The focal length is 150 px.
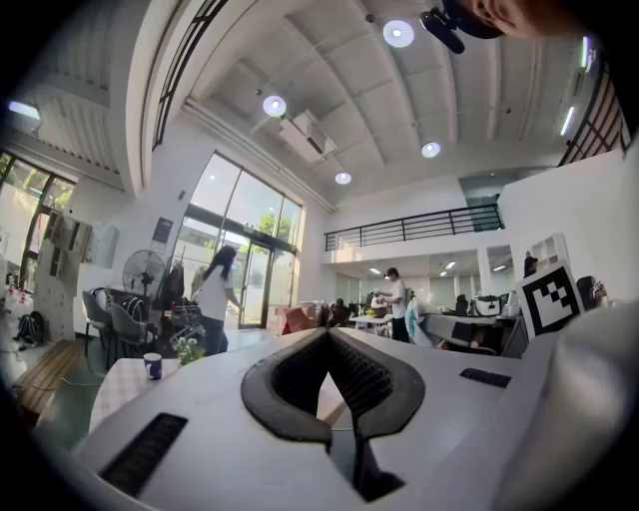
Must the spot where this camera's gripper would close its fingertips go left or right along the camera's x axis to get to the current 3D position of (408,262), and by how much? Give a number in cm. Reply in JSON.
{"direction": "right", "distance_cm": 286.8}

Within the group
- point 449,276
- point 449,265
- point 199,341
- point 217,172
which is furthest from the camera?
point 449,276

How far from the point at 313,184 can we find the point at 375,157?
255.8 cm

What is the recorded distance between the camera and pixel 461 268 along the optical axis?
4985 mm

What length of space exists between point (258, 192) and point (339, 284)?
4.980 m

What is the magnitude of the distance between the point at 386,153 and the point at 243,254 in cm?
569.3

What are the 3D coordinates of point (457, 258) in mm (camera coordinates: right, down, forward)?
(4317, 130, 3999)

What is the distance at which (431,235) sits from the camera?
156.20 inches

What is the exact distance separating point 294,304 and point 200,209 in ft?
12.187

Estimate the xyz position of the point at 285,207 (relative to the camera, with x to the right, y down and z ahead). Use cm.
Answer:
(-137.0, -165.8, 500.5)

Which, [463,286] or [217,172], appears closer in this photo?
[217,172]

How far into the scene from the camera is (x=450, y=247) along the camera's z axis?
359.0 centimetres

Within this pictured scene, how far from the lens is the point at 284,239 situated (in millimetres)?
4893

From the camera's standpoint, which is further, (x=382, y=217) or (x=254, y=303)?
(x=382, y=217)

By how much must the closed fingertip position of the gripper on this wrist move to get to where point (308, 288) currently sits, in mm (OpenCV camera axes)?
(-579, 1110, 4971)

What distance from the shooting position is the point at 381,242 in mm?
4843

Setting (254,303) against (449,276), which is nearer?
(254,303)

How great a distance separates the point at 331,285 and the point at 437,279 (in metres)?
5.377

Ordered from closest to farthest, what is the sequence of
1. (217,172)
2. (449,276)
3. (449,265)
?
1. (217,172)
2. (449,265)
3. (449,276)

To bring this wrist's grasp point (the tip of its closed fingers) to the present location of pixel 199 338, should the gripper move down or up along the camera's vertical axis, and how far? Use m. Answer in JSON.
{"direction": "down", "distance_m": 1.531}

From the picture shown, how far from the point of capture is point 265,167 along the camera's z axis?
3952 millimetres

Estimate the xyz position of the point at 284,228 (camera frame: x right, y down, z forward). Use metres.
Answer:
(-1.362, -0.905, 4.932)

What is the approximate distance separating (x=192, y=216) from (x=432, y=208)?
6.498 m

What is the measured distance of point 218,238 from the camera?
314.0cm

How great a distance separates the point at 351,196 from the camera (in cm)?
582.9

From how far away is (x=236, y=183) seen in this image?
3.548 metres

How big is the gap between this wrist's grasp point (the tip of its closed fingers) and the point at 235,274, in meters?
4.055
